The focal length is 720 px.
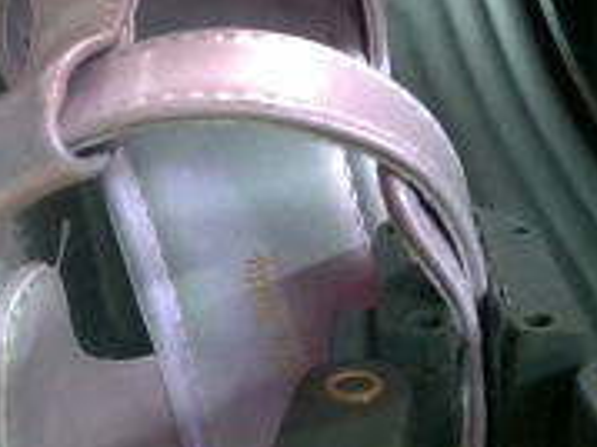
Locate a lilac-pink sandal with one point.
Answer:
(221,215)

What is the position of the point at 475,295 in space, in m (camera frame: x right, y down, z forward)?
(0.022, 0.009, 0.087)

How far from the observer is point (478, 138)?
0.239 m

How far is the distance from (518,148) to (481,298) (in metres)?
0.165

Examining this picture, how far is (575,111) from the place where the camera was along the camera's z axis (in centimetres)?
24.8

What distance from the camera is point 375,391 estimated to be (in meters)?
0.070

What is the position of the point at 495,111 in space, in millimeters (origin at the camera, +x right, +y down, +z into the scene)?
(68, -39, 245)

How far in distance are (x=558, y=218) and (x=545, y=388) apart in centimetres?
16.4

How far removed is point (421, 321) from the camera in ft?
0.279

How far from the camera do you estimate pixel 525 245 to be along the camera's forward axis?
9.5 centimetres

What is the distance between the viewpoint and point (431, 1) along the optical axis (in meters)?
0.259

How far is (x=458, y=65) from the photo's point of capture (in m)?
0.251

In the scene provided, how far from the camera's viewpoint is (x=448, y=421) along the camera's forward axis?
8.2 centimetres
